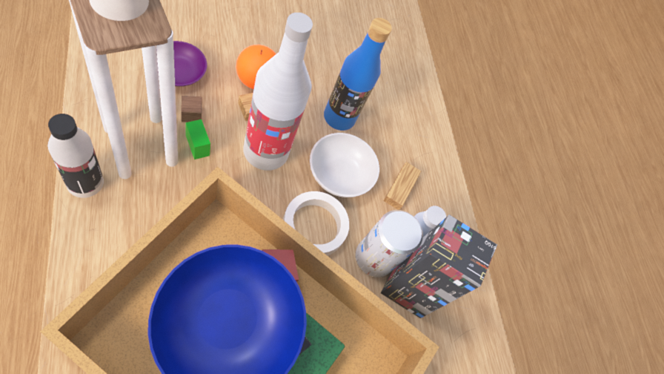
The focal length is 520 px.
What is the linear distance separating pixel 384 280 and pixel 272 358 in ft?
0.768

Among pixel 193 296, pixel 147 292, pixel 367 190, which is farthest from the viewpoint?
pixel 367 190

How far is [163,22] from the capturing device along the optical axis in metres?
0.560

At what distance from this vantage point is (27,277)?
1488 millimetres

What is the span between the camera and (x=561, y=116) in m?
2.293

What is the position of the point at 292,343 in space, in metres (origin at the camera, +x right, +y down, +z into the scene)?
(-0.050, 0.196, 0.646)

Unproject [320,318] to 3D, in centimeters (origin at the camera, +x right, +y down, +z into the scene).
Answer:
(-1.7, 19.3, 75.8)

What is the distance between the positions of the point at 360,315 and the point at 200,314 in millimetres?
238

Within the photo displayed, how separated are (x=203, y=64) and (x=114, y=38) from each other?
1.154 feet

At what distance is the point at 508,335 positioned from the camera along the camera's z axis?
1774 millimetres

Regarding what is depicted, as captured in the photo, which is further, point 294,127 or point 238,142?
point 238,142

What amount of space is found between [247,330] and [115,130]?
30.7 cm

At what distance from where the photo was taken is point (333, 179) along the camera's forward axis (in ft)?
2.831

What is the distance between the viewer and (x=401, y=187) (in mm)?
869

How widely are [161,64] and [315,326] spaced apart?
0.392m

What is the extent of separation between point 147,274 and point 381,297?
347 millimetres

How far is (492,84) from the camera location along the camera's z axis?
2273mm

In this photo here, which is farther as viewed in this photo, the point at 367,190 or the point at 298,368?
the point at 367,190

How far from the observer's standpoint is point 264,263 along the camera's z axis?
655 mm

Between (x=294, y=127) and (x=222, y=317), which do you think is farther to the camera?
(x=294, y=127)

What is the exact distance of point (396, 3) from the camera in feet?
3.575

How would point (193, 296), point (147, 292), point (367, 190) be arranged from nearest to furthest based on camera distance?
point (193, 296) < point (147, 292) < point (367, 190)

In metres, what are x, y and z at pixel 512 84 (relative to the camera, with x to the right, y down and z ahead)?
(0.804, -0.454, 2.303)
